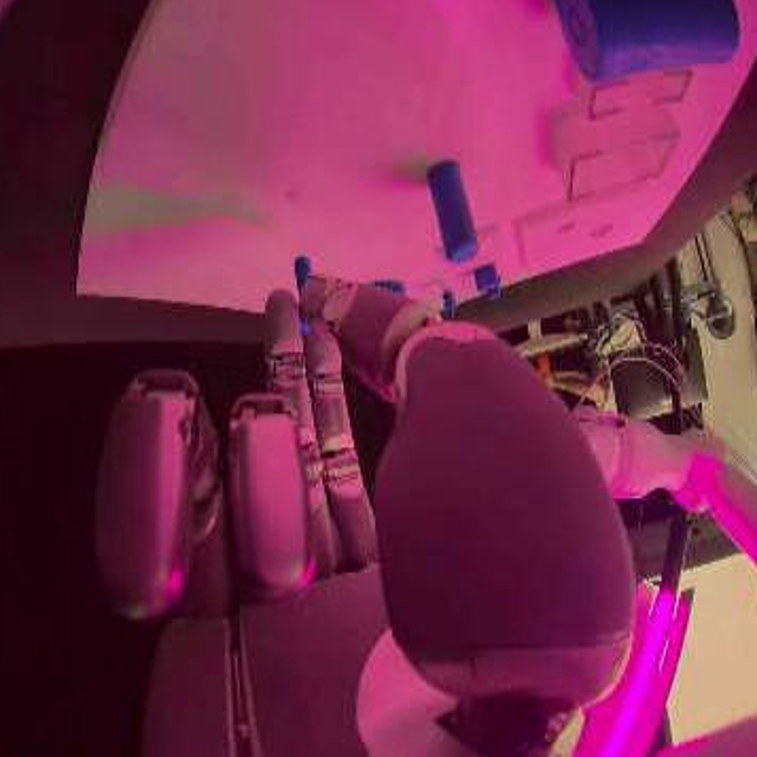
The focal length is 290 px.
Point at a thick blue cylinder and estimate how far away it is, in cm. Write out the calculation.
Pixel: (456, 232)
Opposite edges: (440, 162), (465, 262)
Size in pixels = sqrt((465 - 440)^2 + (262 - 162)^2) = 103 px
True size ≈ 4.2 cm
Depth = focal length * true size / size in pixels = 290 * 4.2 / 103 = 11.8 cm
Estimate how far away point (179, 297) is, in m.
0.17
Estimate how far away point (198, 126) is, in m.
0.07
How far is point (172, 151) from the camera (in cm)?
7.4
